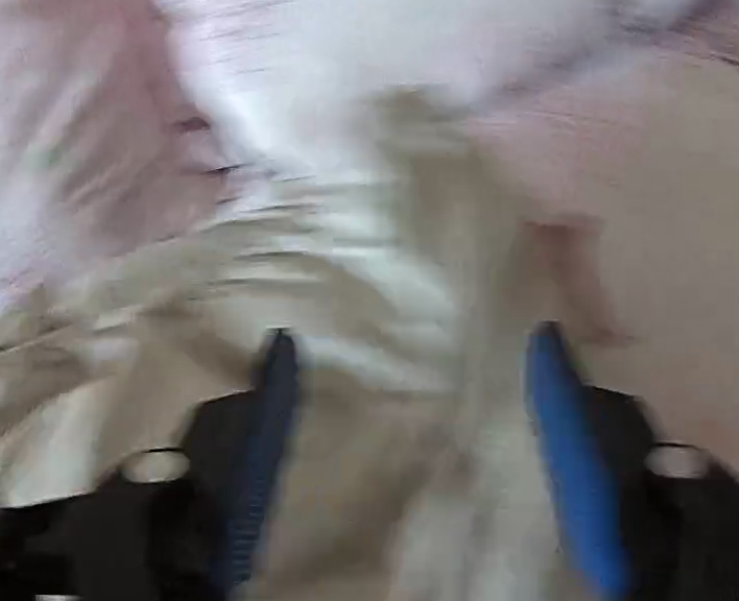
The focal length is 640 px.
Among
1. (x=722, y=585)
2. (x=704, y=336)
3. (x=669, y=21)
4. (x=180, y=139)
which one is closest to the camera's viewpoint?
(x=722, y=585)

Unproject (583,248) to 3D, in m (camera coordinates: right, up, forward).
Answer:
(0.099, 0.022, 0.284)

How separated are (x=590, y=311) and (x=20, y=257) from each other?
0.528 m

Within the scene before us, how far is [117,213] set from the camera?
559mm

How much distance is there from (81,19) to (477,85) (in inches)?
13.63

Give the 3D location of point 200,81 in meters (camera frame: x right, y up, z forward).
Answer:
(-0.145, 0.179, 0.503)

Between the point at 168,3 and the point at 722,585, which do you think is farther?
the point at 168,3

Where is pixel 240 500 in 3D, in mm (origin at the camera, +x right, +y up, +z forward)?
(-17, -27, 82)

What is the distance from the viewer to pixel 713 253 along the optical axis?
0.800ft

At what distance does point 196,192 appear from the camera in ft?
1.900

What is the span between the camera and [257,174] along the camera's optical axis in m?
0.529

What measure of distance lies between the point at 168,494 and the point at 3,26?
553 mm

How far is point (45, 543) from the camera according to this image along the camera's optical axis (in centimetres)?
7.3

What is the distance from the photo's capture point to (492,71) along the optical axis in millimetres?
434

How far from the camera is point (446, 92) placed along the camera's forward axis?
0.447 metres

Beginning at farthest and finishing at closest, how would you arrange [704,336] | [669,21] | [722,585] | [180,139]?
[180,139] → [669,21] → [704,336] → [722,585]

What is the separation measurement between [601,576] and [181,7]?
1.699 feet

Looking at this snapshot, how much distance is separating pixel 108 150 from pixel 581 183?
0.416 m

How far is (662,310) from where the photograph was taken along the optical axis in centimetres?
24.0

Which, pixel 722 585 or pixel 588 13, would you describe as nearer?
pixel 722 585

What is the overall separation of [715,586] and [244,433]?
0.065 meters

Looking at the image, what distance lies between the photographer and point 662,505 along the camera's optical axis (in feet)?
0.248
